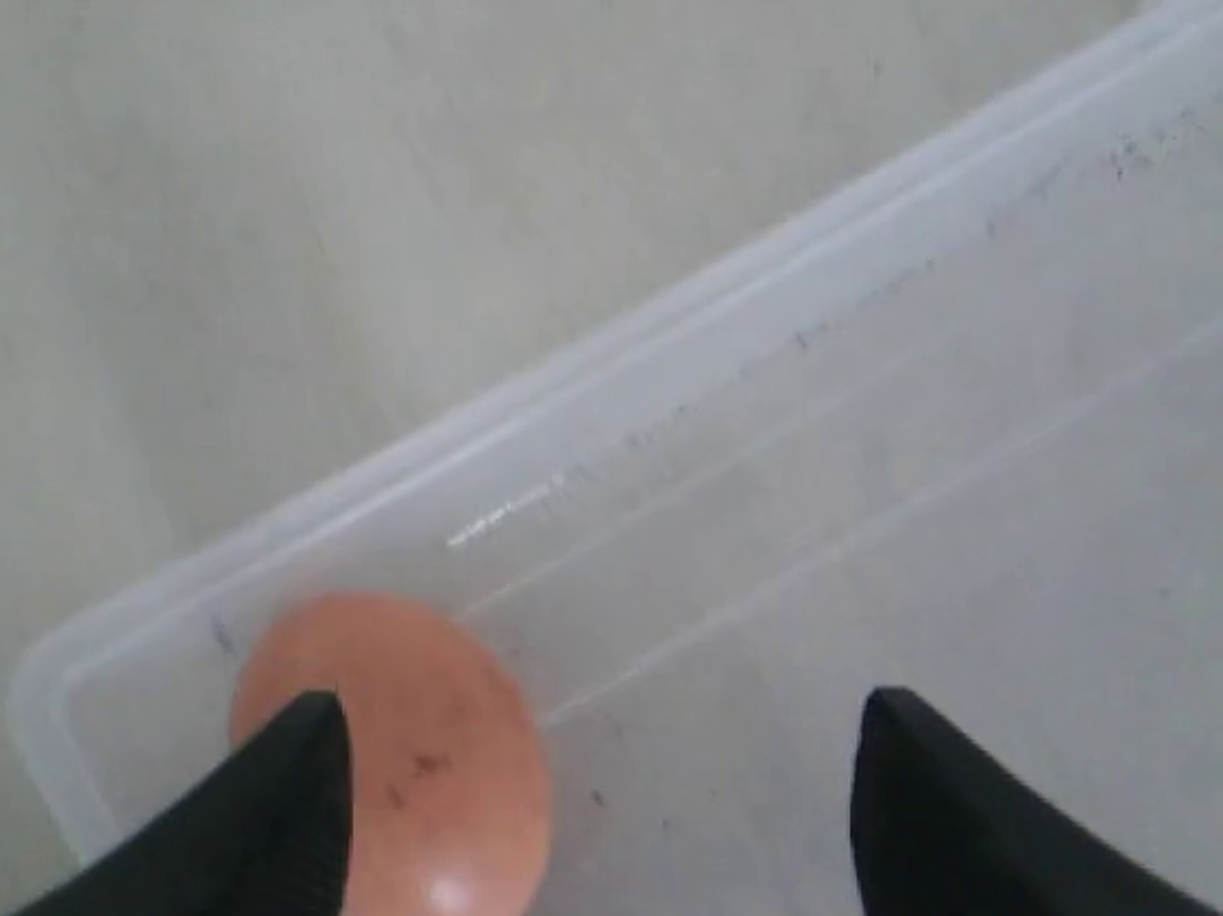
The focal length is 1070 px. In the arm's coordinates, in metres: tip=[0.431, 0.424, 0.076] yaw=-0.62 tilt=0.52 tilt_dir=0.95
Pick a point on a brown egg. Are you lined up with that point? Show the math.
Brown egg: at (452, 786)
Going straight down, the gripper lands at: (599, 724)
Error right in the image ≈ -0.020 m
Error up in the image ≈ -0.005 m
Image right, in the arm's axes = (cos(yaw), sin(yaw)) = (cos(-0.62), sin(-0.62)) = (0.814, -0.581)
Image up, in the arm's axes = (-sin(yaw), cos(yaw)) = (0.581, 0.814)
Move = error right × image right + error up × image up = -0.020 × (0.814, -0.581) + (-0.005) × (0.581, 0.814) = (-0.019, 0.008) m
New position = tip + move = (0.431, 0.424) + (-0.019, 0.008) = (0.412, 0.432) m
Length of the move = √((-0.019)² + 0.008²) = 0.021 m
Lined up (within 0.02 m)? 0.021 ≥ 0.02, so no
